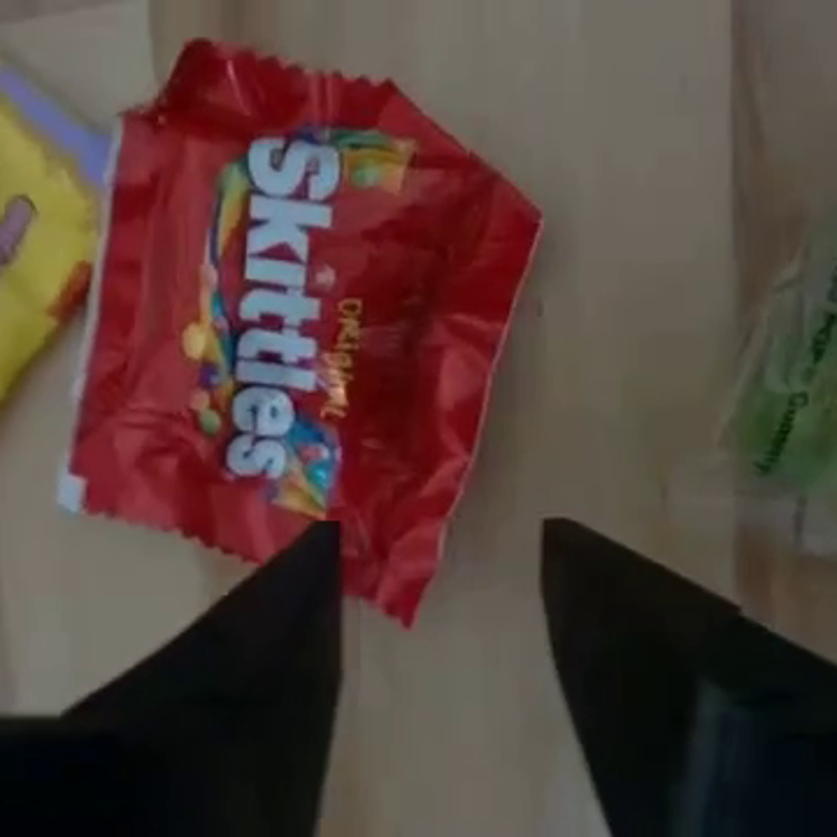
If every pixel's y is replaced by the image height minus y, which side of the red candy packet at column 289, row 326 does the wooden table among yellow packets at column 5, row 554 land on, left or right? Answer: Left.
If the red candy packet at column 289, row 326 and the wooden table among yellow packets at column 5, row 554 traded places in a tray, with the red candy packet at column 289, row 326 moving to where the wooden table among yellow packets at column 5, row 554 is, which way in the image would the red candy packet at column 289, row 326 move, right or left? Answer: Left.
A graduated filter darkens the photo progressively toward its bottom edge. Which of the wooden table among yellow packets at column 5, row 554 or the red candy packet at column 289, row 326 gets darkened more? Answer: The wooden table among yellow packets.
